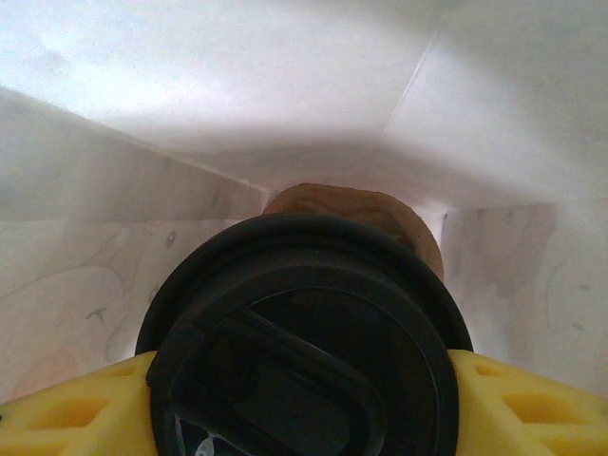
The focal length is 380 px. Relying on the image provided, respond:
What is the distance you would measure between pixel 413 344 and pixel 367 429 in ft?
0.069

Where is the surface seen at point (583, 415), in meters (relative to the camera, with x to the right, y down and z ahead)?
(0.049, 0.032, 0.065)

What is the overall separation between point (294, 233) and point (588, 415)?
6.6cm

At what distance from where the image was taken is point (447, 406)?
0.257 feet

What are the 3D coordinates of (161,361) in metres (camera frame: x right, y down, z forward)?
(-0.029, 0.026, 0.076)

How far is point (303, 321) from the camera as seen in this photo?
0.269ft

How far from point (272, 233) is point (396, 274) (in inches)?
1.27

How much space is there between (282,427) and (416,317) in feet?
0.122

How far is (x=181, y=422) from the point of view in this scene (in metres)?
0.078

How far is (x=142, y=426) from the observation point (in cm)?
7.7

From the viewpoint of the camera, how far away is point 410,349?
0.079 meters

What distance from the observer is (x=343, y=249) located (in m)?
0.091

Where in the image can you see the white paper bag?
[190, 104]

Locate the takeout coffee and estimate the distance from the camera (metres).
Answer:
(304, 361), 0.078 metres

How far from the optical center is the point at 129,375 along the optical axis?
7.9cm

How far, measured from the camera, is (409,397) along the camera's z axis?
8.0 centimetres
